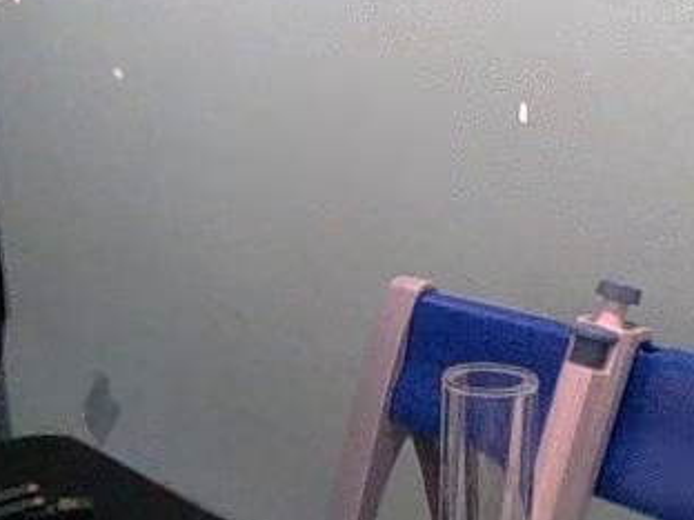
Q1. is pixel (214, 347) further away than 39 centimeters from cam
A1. Yep.

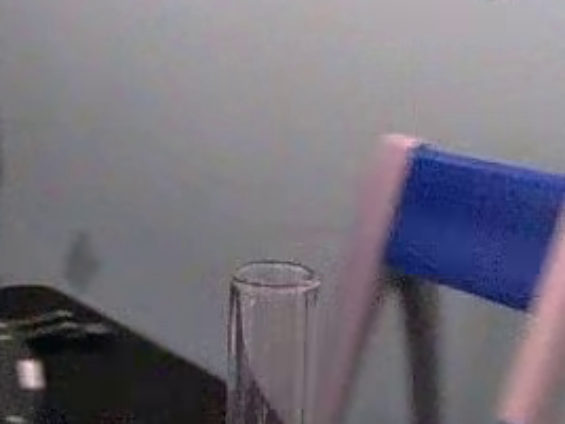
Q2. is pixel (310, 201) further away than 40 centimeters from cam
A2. Yep.

